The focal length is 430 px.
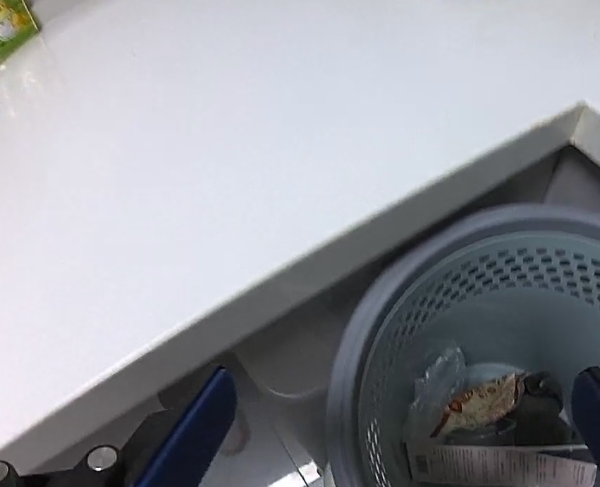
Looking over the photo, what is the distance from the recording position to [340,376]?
0.733ft

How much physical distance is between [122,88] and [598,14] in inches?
16.19

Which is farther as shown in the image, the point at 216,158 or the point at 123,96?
the point at 123,96

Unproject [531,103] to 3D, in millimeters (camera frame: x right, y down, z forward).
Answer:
(133, -85, 219)

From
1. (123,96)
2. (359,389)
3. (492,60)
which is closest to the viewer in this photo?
(359,389)

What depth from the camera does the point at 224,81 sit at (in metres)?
0.281

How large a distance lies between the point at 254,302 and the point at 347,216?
0.058m

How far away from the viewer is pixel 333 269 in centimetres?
20.9

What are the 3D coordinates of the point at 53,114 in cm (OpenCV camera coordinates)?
(-22.0, -10.8, 31.9)

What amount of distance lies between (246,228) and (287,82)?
4.54 inches

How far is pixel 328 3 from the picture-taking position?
1.073 ft

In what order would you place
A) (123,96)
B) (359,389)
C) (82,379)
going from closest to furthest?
(82,379) → (359,389) → (123,96)

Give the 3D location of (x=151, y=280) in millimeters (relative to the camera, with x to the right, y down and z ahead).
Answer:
(-72, 17, 199)

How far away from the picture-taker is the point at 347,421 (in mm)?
209

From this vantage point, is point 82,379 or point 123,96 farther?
point 123,96

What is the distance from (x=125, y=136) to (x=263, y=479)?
0.812m

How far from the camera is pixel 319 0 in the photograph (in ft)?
1.096

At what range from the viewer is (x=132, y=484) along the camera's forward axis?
7.0 cm

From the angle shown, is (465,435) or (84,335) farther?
(465,435)

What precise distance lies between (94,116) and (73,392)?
8.24 inches

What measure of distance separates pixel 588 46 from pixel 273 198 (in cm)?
26.1

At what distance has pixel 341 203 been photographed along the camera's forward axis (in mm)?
201

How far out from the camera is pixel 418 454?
1.198ft
